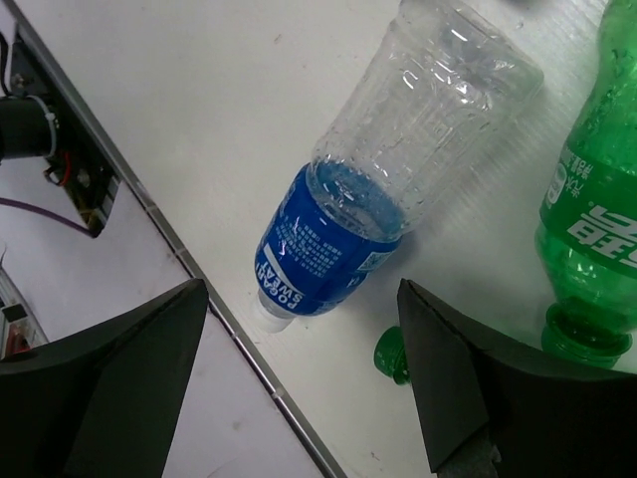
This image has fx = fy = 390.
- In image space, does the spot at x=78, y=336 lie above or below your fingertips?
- below
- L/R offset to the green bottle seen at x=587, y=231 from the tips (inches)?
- 3.8 inches to the right
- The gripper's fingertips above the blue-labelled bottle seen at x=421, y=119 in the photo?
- no
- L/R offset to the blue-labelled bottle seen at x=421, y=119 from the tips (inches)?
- 2.1 inches to the right
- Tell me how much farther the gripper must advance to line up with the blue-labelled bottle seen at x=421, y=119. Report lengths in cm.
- 7.6 centimetres
